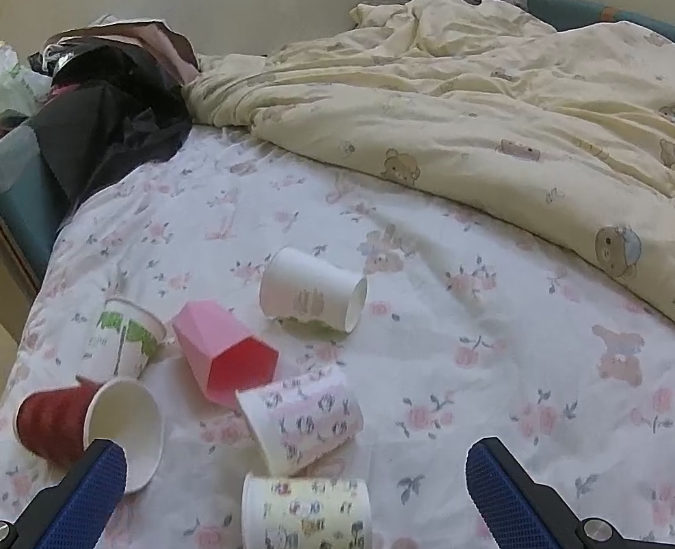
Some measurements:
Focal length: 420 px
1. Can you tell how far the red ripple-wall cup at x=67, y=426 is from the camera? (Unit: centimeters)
Approx. 23.9cm
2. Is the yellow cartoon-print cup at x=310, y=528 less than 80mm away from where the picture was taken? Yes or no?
No
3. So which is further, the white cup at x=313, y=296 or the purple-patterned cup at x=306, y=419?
The white cup
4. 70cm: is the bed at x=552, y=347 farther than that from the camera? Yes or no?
No
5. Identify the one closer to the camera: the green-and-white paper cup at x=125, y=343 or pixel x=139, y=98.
The green-and-white paper cup at x=125, y=343
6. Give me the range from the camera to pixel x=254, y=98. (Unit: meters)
Approx. 0.755m
